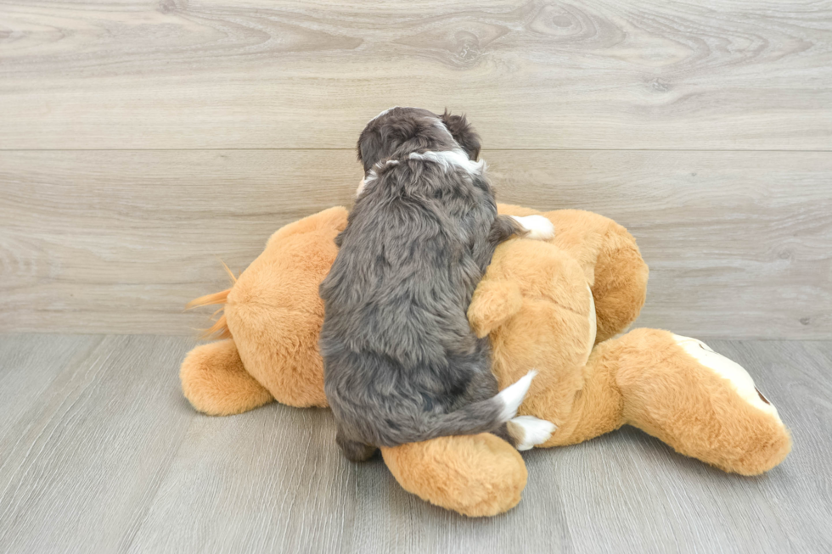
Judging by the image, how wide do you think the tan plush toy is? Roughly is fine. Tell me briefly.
About 26 cm, judging by the image.
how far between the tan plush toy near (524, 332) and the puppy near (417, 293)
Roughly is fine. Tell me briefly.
approx 10 cm
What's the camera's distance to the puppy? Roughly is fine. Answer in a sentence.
I'd estimate 63 cm.
